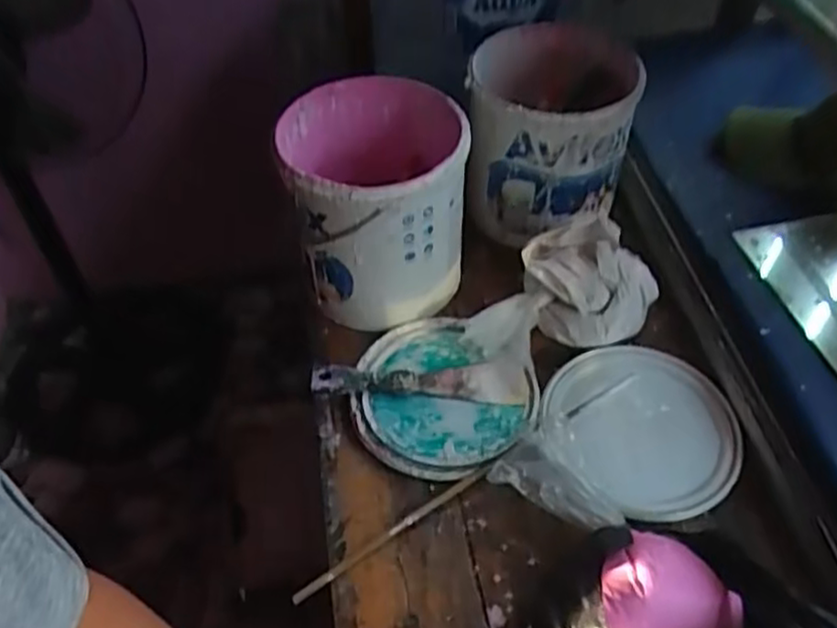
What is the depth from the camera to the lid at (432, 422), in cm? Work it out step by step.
Edges: (349, 398), (538, 398)
Actual span across the view: about 18.2 cm
Apparent span = 538 - 349 = 189 px
Focal length: about 720 px
Depth = focal length * actual span / apparent span = 720 * 18.2 / 189 = 69.3 cm
